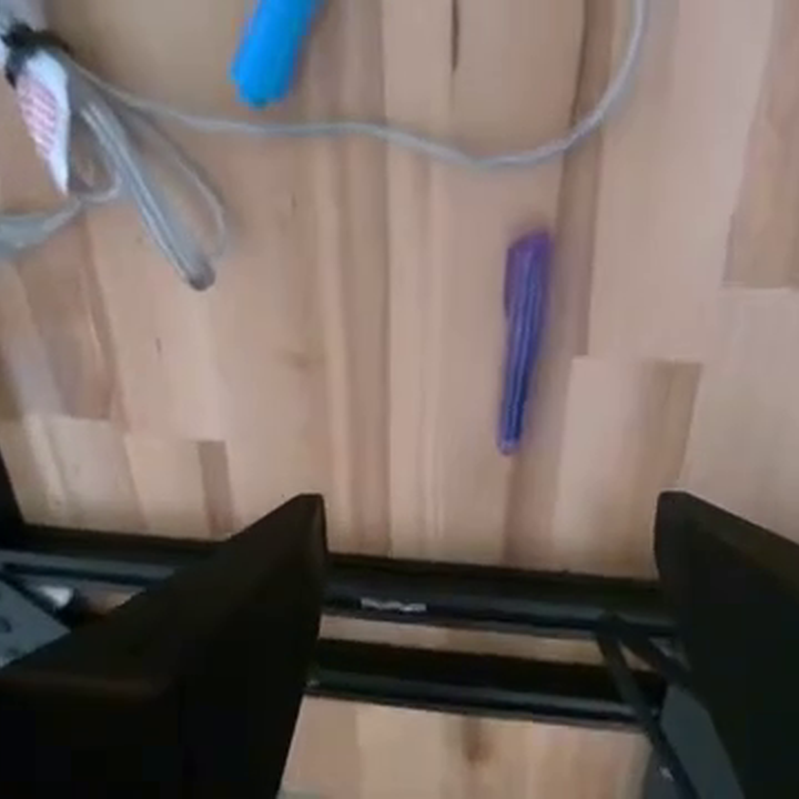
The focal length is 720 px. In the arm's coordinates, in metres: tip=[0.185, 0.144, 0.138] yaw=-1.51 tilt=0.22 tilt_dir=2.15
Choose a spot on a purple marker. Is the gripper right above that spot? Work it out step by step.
Purple marker: at (524, 336)
Spot straight below the gripper: (549, 268)
Offset right in the image ≈ -0.006 m
Offset up in the image ≈ -0.024 m
Image right, in the arm's axes = (cos(yaw), sin(yaw)) = (cos(-1.51), sin(-1.51)) = (0.061, -0.998)
Image up, in the arm's axes = (-sin(yaw), cos(yaw)) = (0.998, 0.061)
Move = offset right · image right + offset up · image up = -0.006 · (0.061, -0.998) + (-0.024) · (0.998, 0.061) = (-0.024, 0.005) m
Goal = tip + move = (0.185, 0.144) + (-0.024, 0.005) = (0.161, 0.149) m
Distance to move = √((-0.024)² + 0.005²) = 0.025 m
Lined up (within 0.02 m)? 0.025 ≥ 0.02, so no
